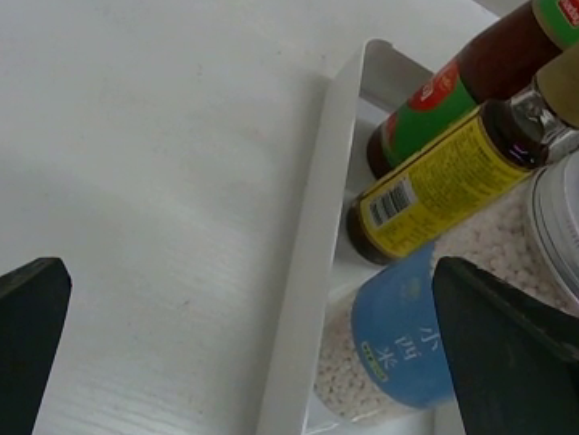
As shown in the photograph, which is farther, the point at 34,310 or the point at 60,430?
the point at 60,430

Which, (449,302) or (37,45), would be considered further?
(37,45)

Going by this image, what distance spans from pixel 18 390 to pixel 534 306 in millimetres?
99

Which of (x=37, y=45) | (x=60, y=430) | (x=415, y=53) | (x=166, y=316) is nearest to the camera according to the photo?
(x=60, y=430)

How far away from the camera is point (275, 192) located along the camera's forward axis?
0.332 meters

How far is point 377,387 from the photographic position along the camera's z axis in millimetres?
256

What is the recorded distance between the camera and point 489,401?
115 mm

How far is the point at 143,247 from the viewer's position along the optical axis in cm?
27.9

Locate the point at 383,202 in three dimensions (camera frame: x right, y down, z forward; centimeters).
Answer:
(4.7, -0.8, 31.4)

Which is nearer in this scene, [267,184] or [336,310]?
[336,310]

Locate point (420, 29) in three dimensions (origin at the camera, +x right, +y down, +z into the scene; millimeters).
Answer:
(100, -143, 478)

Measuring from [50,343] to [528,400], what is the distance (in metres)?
0.101

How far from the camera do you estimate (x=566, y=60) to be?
0.783 ft

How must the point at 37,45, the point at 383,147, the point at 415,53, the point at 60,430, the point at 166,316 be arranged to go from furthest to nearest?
the point at 415,53 → the point at 383,147 → the point at 37,45 → the point at 166,316 → the point at 60,430

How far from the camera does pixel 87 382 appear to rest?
0.240 meters

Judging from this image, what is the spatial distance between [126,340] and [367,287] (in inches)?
4.01

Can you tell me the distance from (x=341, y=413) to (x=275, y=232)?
0.303ft

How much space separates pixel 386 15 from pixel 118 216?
281 mm

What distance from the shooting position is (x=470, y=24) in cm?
52.2

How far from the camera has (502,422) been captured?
10.9 centimetres

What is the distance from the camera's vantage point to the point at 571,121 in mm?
245

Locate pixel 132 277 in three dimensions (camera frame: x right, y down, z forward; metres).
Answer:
(-0.068, 0.026, 0.269)

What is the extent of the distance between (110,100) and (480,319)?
0.778 feet
